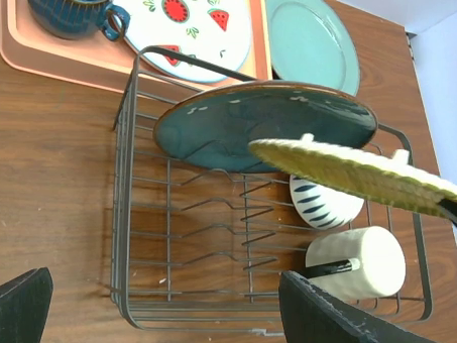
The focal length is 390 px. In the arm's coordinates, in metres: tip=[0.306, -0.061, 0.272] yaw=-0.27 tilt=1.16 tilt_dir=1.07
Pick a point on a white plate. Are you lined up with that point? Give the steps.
White plate: at (189, 10)
Where the gripper would land, going straight down: (44, 299)
Error right in the picture ≈ 0.140 m
Error up in the picture ≈ 0.359 m
Picture right, in the arm's axes = (cos(yaw), sin(yaw)) = (cos(-0.27), sin(-0.27)) = (0.964, -0.267)
Picture up, in the arm's axes = (-sin(yaw), cos(yaw)) = (0.267, 0.964)
Move = error right × picture right + error up × picture up = 0.140 × (0.964, -0.267) + 0.359 × (0.267, 0.964) = (0.231, 0.309) m
Target = tip + move = (0.306, -0.061) + (0.231, 0.309) = (0.537, 0.248) m
Length of the move = √(0.231² + 0.309²) = 0.386 m
Lined up (within 0.02 m)? 0.386 ≥ 0.02, so no
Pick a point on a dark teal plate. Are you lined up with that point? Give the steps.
Dark teal plate: at (206, 131)
Where the gripper would land, going straight down: (44, 299)
Error right in the picture ≈ 0.118 m
Error up in the picture ≈ 0.154 m
Picture right, in the arm's axes = (cos(yaw), sin(yaw)) = (cos(-0.27), sin(-0.27)) = (0.964, -0.267)
Picture up, in the arm's axes = (-sin(yaw), cos(yaw)) = (0.267, 0.964)
Move = error right × picture right + error up × picture up = 0.118 × (0.964, -0.267) + 0.154 × (0.267, 0.964) = (0.155, 0.117) m
Target = tip + move = (0.306, -0.061) + (0.155, 0.117) = (0.461, 0.056) m
Length of the move = √(0.155² + 0.117²) = 0.194 m
Lined up (within 0.02 m)? 0.194 ≥ 0.02, so no
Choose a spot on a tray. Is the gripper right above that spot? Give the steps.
Tray: at (94, 62)
Where the gripper would land, going straight down: (44, 299)
Error right in the picture ≈ 0.022 m
Error up in the picture ≈ 0.239 m
Picture right, in the arm's axes = (cos(yaw), sin(yaw)) = (cos(-0.27), sin(-0.27)) = (0.964, -0.267)
Picture up, in the arm's axes = (-sin(yaw), cos(yaw)) = (0.267, 0.964)
Move = error right × picture right + error up × picture up = 0.022 × (0.964, -0.267) + 0.239 × (0.267, 0.964) = (0.085, 0.225) m
Target = tip + move = (0.306, -0.061) + (0.085, 0.225) = (0.391, 0.164) m
Length of the move = √(0.085² + 0.225²) = 0.241 m
Lined up (within 0.02 m)? 0.241 ≥ 0.02, so no
